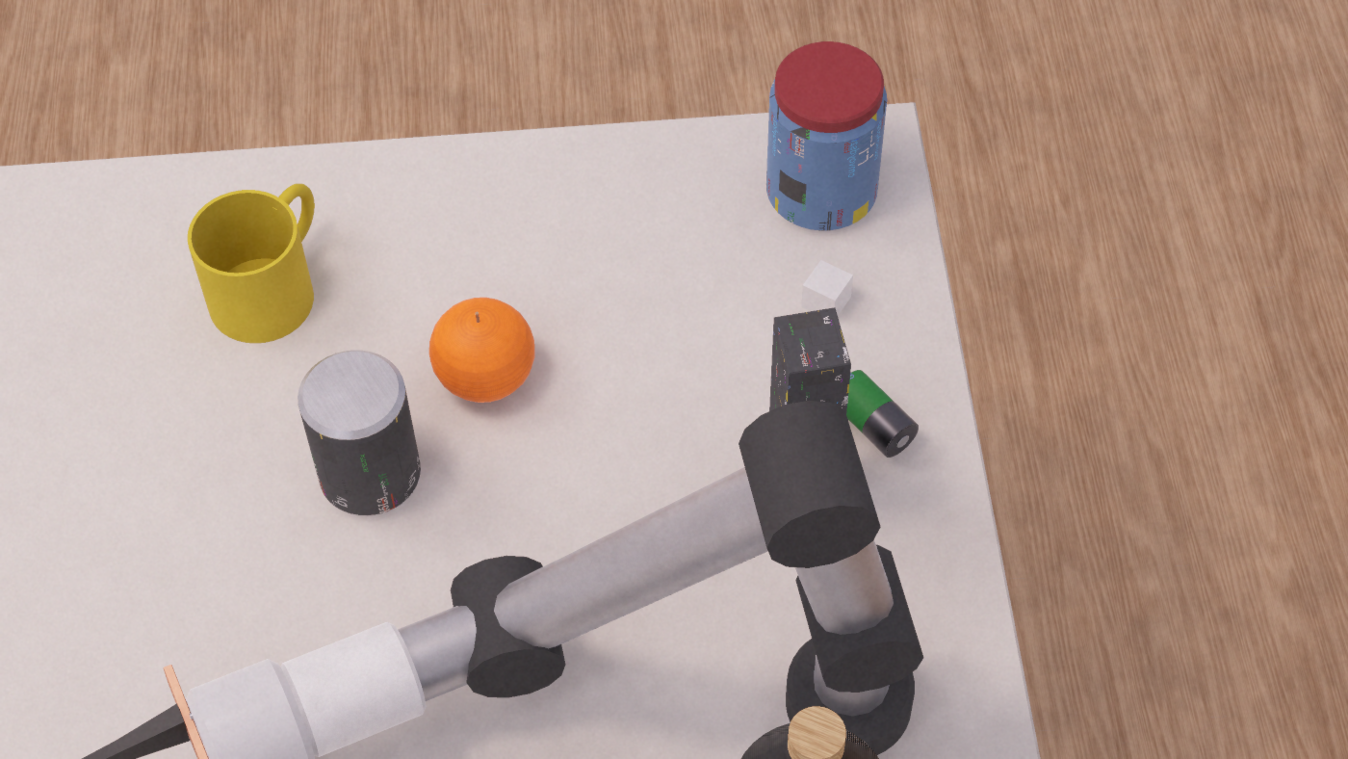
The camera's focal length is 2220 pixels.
What margin of depth does pixel column 554, row 33 have over the battery at column 878, row 416?
Answer: About 128 cm
Which of pixel column 1278, row 153 and the block at column 826, row 288 is the camera farther from?
Answer: Pixel column 1278, row 153
Quick one: pixel column 970, row 221 or the can at column 360, row 431, which is farther out from the camera?
Answer: Pixel column 970, row 221
Estimate the camera's range to the jar at column 825, row 136.
Answer: About 165 cm
Would you say pixel column 1020, row 48 sits under 150 cm away from the camera?
Answer: No
From this vantage point, how far off is pixel column 839, row 150?
Answer: About 165 cm
Depth reading at pixel column 101, row 286?
Answer: About 172 cm
